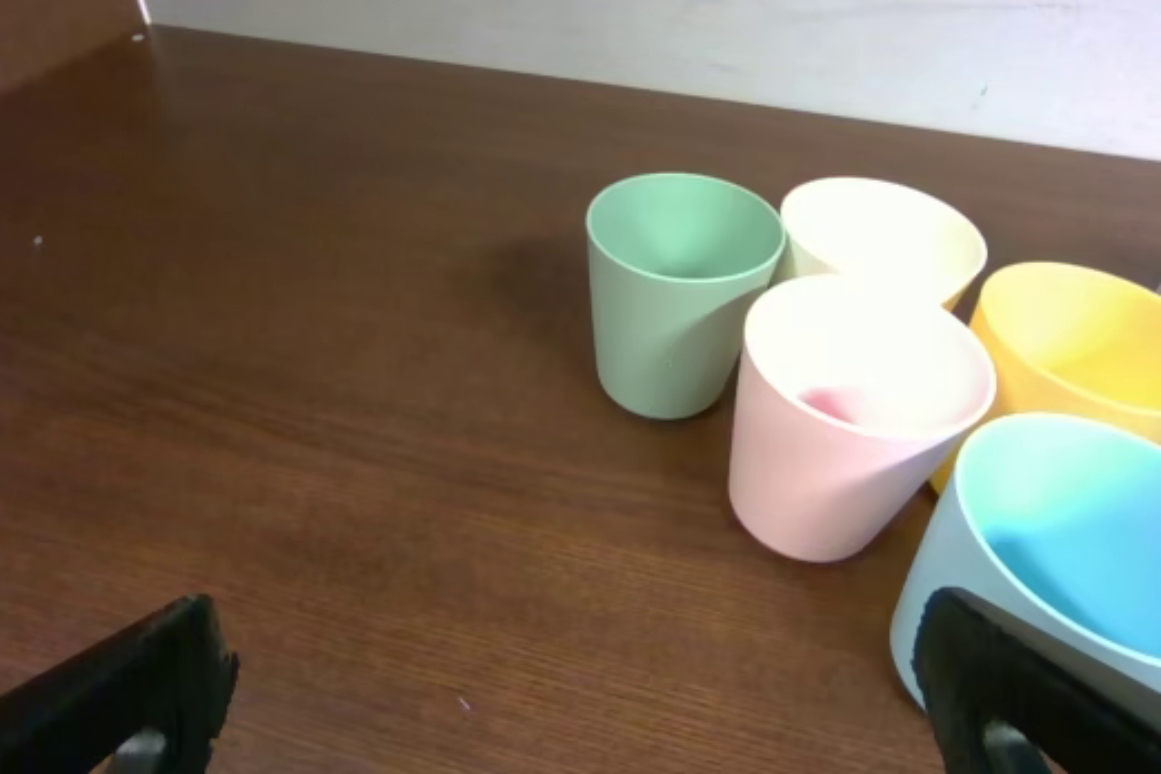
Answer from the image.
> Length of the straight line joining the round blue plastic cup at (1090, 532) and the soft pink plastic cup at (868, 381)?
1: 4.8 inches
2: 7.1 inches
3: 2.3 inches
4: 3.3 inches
4
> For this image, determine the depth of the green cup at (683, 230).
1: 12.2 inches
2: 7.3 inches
1
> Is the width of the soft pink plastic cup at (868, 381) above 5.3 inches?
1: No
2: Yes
1
